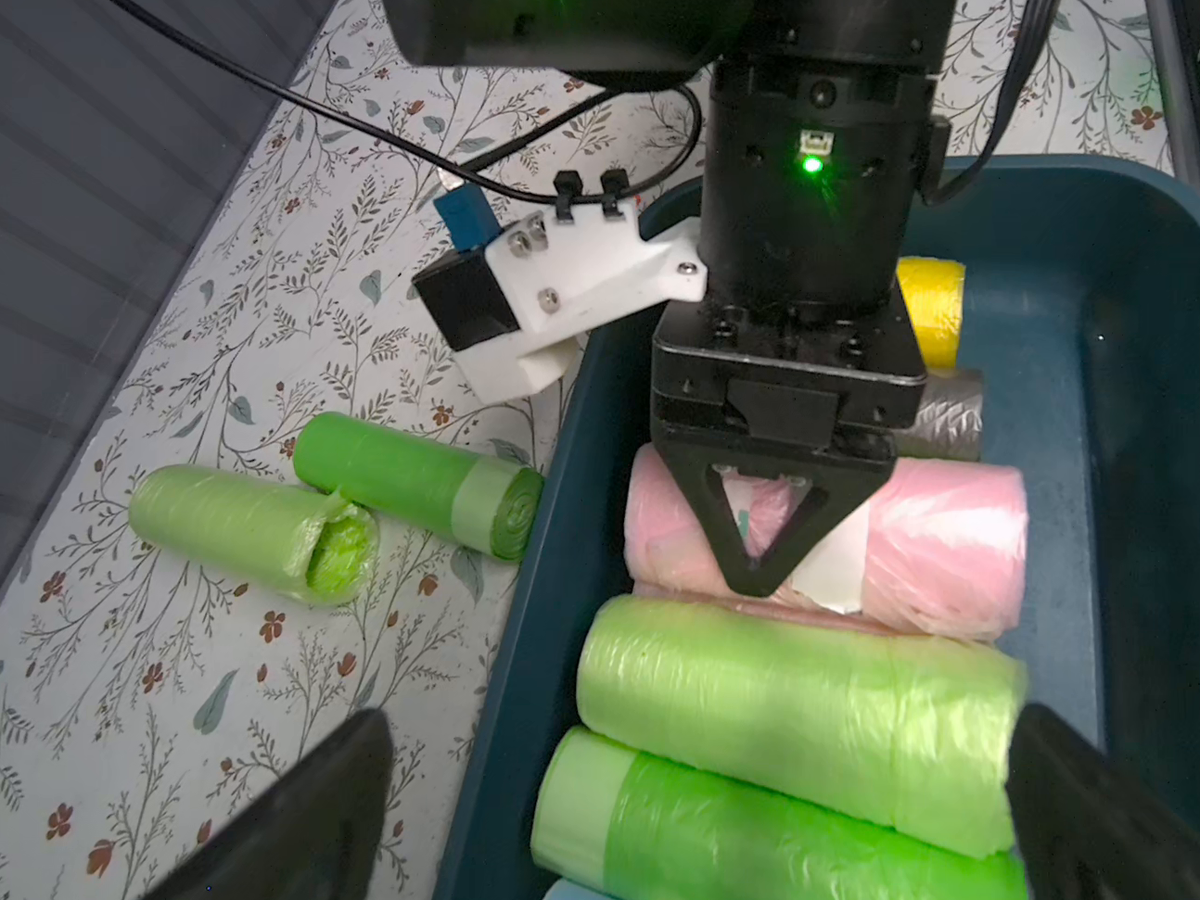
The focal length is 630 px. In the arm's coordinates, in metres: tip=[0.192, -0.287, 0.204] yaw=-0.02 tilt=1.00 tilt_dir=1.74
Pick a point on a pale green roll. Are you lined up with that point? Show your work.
Pale green roll: pixel (871, 724)
Going straight down, the gripper lands at: (795, 741)
Error right in the image ≈ 0.022 m
Error up in the image ≈ 0.003 m
Image right, in the arm's axes = (cos(yaw), sin(yaw)) = (cos(-0.02), sin(-0.02)) = (1.000, -0.020)
Image up, in the arm's axes = (-sin(yaw), cos(yaw)) = (0.020, 1.000)
Move = error right · image right + error up · image up = 0.022 · (1.000, -0.020) + 0.003 · (0.020, 1.000) = (0.022, 0.003) m
Goal = tip + move = (0.192, -0.287) + (0.022, 0.003) = (0.214, -0.284) m
Distance to move = √(0.022² + 0.003²) = 0.022 m
Lined up (within 0.02 m)? 0.022 ≥ 0.02, so no
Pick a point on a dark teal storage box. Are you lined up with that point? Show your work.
Dark teal storage box: pixel (1105, 334)
Going straight down, the gripper lands at: (795, 741)
Error right in the image ≈ 0.142 m
Error up in the image ≈ 0.152 m
Image right, in the arm's axes = (cos(yaw), sin(yaw)) = (cos(-0.02), sin(-0.02)) = (1.000, -0.020)
Image up, in the arm's axes = (-sin(yaw), cos(yaw)) = (0.020, 1.000)
Move = error right · image right + error up · image up = 0.142 · (1.000, -0.020) + 0.152 · (0.020, 1.000) = (0.145, 0.149) m
Goal = tip + move = (0.192, -0.287) + (0.145, 0.149) = (0.337, -0.138) m
Distance to move = √(0.145² + 0.149²) = 0.208 m
Lined up (within 0.02 m)? 0.208 ≥ 0.02, so no
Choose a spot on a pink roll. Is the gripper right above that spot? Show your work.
Pink roll: pixel (951, 512)
Going straight down, the gripper lands at: (795, 741)
Error right in the image ≈ 0.053 m
Error up in the image ≈ 0.058 m
Image right, in the arm's axes = (cos(yaw), sin(yaw)) = (cos(-0.02), sin(-0.02)) = (1.000, -0.020)
Image up, in the arm's axes = (-sin(yaw), cos(yaw)) = (0.020, 1.000)
Move = error right · image right + error up · image up = 0.053 · (1.000, -0.020) + 0.058 · (0.020, 1.000) = (0.054, 0.057) m
Goal = tip + move = (0.192, -0.287) + (0.054, 0.057) = (0.246, -0.230) m
Distance to move = √(0.054² + 0.057²) = 0.079 m
Lined up (within 0.02 m)? 0.079 ≥ 0.02, so no
